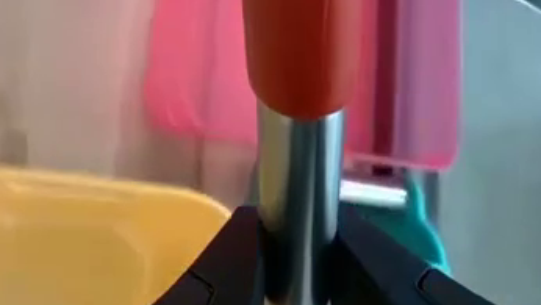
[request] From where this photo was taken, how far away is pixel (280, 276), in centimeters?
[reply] 9.0 cm.
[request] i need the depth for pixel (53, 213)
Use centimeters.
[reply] 23.1 cm.
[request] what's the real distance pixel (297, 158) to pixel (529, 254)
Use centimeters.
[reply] 220.5 cm.
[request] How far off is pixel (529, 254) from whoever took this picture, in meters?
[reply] 2.007 m.
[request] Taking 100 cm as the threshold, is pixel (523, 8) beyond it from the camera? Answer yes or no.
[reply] Yes.
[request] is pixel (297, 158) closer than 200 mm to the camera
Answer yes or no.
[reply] Yes.
